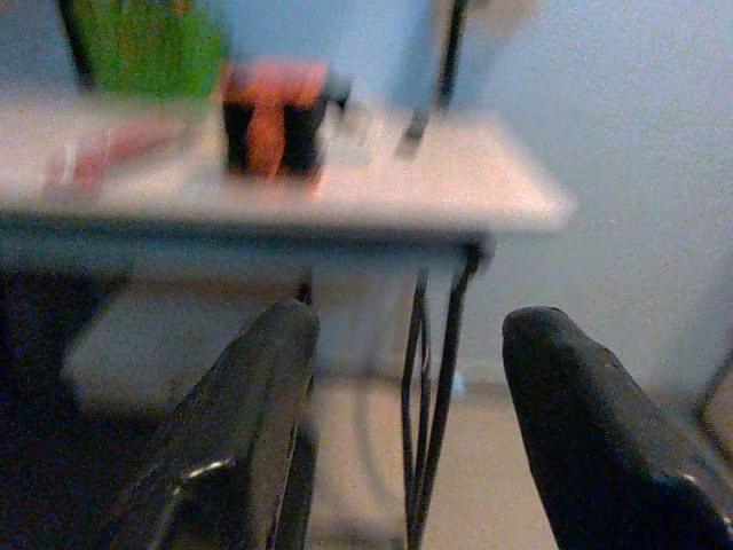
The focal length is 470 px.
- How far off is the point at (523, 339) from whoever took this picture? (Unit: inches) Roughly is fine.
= 4
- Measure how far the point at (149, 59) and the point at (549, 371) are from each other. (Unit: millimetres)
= 665
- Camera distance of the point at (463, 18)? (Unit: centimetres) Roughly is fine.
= 65
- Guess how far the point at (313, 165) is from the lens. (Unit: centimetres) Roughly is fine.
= 44
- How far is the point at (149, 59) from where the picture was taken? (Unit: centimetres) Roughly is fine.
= 59
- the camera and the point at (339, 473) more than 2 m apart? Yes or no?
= No.
